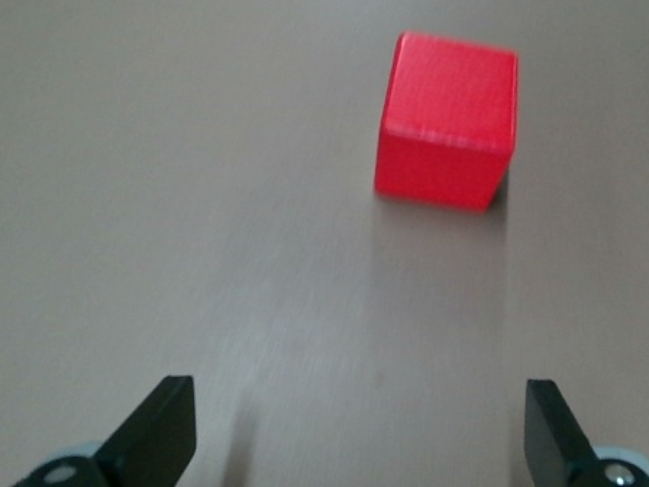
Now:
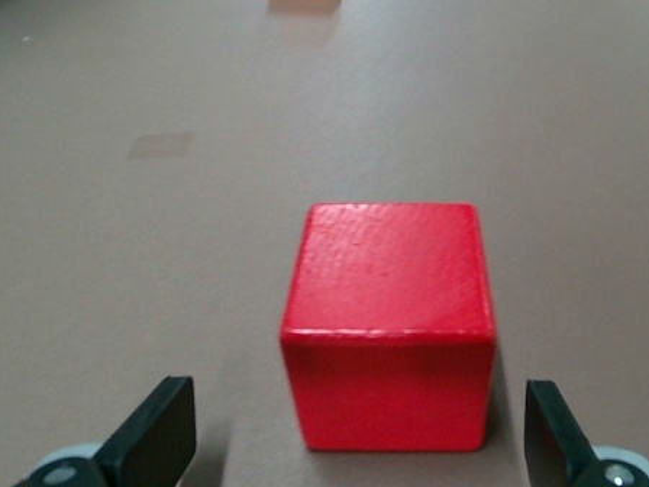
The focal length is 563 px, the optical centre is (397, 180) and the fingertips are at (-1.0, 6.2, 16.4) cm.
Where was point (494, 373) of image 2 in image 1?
[505, 170]
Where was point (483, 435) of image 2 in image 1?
[489, 203]
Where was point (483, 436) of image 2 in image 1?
[489, 203]
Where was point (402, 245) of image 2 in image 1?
[462, 76]
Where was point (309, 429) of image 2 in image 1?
[380, 181]
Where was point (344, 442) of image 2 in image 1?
[400, 191]
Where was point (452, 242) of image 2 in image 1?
[496, 80]
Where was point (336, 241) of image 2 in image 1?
[418, 65]
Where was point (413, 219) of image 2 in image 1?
[472, 57]
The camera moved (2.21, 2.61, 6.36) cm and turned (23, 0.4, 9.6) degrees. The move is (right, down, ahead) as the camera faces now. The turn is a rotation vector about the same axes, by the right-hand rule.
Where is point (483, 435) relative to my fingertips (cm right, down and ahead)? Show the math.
Same point in image 1: (489, 203)
Lens distortion: small
Without the rotation = (489, 203) rotated by (-23, -0.4, -9.6) degrees = (517, 427)
Disparity in x = 517 - 483 = 34 px
Pixels from centre = 517 - 397 = 120 px
Depth = (focal length × move right - pixels from centre × move ahead) / disparity = (563 × 2.21 - 120 × 6.36) / 34 = (1244.23 - 763.2) / 34 = 481.03 / 34 = 14.1 cm
Right of the camera = (x - centre x) × depth / focal length = (483 - 397) × 14.1 / 563 = 2.2 cm
Down from the camera = (y - centre y) × depth / focal length = (435 - 180) × 14.1 / 563 = 6.4 cm
From the fingertips = (right, down, depth) - fingertips = (2.2, 6.4, 14.1) - (-1.0, 6.2, 16.4) = (3.2, 0.2, -2.3) cm
If I closed now, would that point be between the fingertips? maybe
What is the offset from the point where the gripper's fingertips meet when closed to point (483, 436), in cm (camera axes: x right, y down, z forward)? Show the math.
Same point in image 1: (489, 203)
Lens distortion: small
Without the rotation = (489, 203) rotated by (-23, -0.4, -9.6) degrees = (517, 427)
Disparity in x = 517 - 483 = 34 px
Pixels from centre = 517 - 397 = 120 px
Depth = (focal length × move right - pixels from centre × move ahead) / disparity = (563 × 2.21 - 120 × 6.36) / 34 = (1244.23 - 763.2) / 34 = 481.03 / 34 = 14.1 cm
Right of the camera = (x - centre x) × depth / focal length = (483 - 397) × 14.1 / 563 = 2.2 cm
Down from the camera = (y - centre y) × depth / focal length = (436 - 180) × 14.1 / 563 = 6.4 cm
From the fingertips = (right, down, depth) - fingertips = (2.2, 6.4, 14.1) - (-1.0, 6.2, 16.4) = (3.2, 0.2, -2.3) cm
If I closed now, would that point be between the fingertips? maybe
